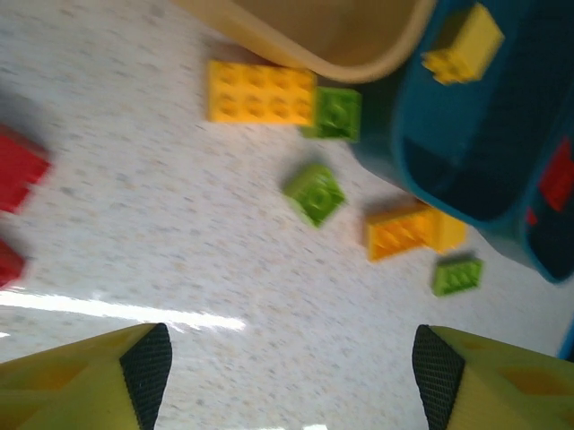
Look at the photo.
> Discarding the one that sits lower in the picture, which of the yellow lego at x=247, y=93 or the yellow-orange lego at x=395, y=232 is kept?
the yellow lego
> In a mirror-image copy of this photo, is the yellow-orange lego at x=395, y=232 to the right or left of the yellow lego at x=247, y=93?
left
